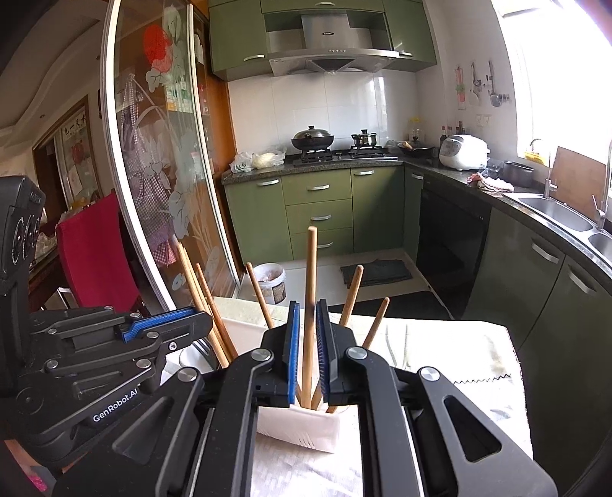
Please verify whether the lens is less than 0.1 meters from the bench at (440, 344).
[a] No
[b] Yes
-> a
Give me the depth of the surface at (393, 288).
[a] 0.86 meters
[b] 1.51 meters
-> b
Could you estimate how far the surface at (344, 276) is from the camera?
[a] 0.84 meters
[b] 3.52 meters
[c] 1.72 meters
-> c
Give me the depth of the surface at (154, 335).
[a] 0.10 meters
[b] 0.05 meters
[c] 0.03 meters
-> a
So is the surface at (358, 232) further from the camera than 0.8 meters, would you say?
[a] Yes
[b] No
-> a
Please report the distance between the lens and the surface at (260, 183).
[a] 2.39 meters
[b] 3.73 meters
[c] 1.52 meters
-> c
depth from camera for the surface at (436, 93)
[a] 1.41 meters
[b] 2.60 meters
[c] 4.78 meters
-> a
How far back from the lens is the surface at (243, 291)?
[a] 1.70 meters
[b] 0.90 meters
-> a
